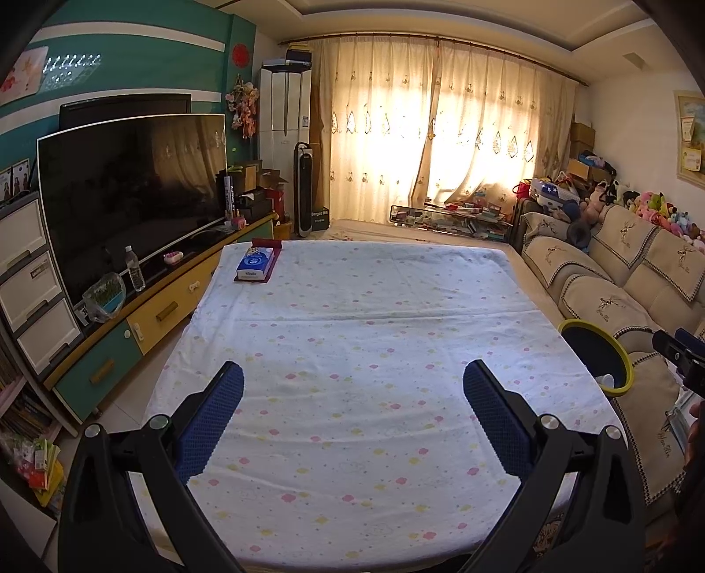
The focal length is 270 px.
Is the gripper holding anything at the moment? No, nothing
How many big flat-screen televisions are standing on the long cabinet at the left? There is one big television on the cabinet.
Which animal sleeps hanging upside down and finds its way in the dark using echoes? Many bats sleep hanging upside down and use echoes to find their way in the dark.
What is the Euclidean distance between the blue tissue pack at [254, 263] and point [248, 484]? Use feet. 1.2 feet
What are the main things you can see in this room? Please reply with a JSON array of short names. ["television", "TV cabinet", "plastic bottle", "table with patterned white cloth", "blue and white box", "curtains", "sofa", "stuffed toys", "black bin with yellow rim", "drawers"]
